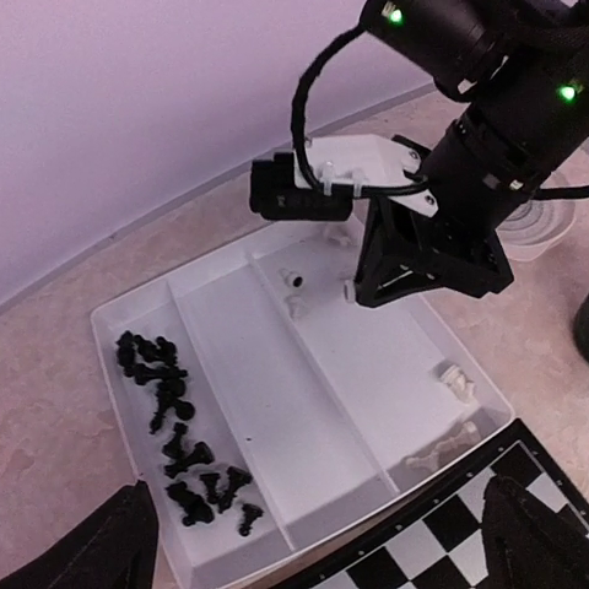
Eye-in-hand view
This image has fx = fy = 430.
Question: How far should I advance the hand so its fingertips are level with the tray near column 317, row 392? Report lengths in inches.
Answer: 8.4

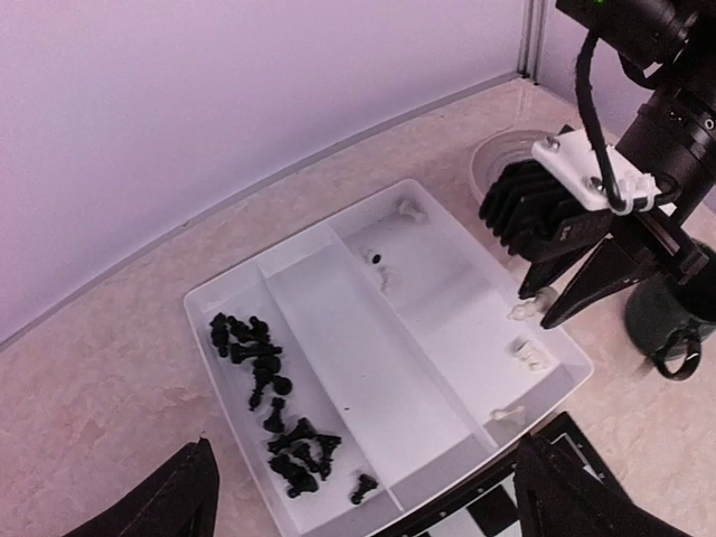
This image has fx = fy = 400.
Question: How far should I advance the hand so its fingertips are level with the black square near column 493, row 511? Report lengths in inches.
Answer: 2.8

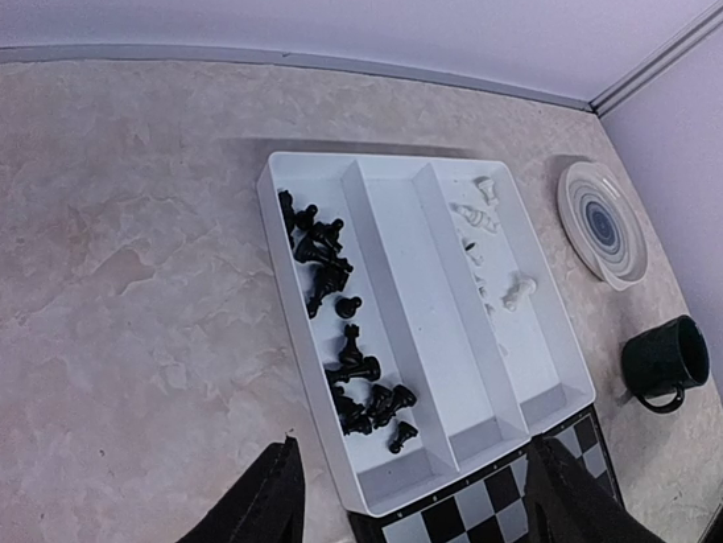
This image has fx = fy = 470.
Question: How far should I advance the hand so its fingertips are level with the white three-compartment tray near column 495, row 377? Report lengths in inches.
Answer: 8.8

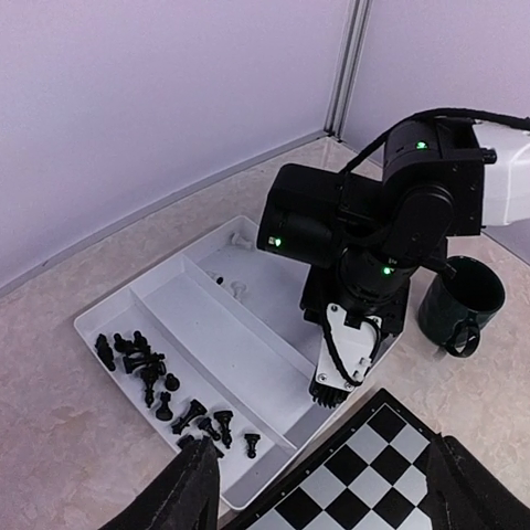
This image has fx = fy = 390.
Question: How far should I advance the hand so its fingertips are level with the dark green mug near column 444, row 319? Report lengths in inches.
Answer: 11.9

